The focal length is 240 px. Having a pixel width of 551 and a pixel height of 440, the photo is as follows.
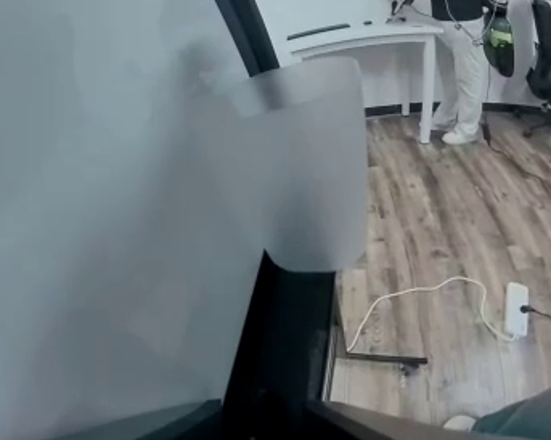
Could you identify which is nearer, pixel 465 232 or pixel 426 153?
pixel 465 232

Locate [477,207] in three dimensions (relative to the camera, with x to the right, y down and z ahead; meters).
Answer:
(1.068, -0.118, 1.120)

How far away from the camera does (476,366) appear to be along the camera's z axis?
63.9 cm

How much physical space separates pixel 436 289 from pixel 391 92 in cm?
180.0

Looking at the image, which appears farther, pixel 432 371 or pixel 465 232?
pixel 465 232

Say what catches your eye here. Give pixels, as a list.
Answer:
- translucent cup (302, 169)

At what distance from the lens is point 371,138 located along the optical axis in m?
1.851

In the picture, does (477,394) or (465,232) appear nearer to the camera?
(477,394)

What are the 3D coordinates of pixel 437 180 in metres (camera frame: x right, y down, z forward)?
(0.953, -0.271, 1.341)

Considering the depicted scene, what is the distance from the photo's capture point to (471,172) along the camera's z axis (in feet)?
4.303

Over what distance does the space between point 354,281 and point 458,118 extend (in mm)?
1460

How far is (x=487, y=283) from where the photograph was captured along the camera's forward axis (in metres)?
0.833

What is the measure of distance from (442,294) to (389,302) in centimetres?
23.0

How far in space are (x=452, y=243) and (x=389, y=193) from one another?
461mm

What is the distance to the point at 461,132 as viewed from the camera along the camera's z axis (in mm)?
1508

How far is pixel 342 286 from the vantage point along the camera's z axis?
3.381ft

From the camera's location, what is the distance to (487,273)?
0.862 m

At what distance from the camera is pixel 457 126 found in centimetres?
153.8
